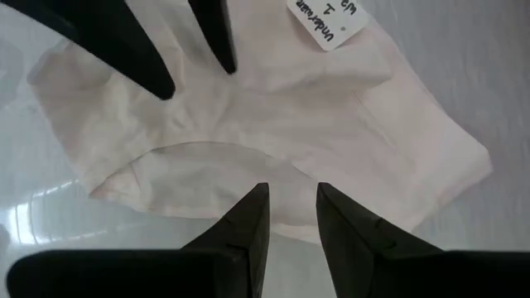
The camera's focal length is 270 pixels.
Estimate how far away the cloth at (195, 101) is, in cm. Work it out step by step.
Real size ≈ 34.9 cm
Edges: (32, 72), (488, 155)
Size in the image = √((488 − 32)² + (155 − 72)²) = 463 px
Depth = focal length × real size ÷ size in the image = 270 × 34.9 ÷ 463 = 20.4 cm
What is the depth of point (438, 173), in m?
0.181
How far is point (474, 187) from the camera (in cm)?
17.9
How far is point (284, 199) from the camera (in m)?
0.188
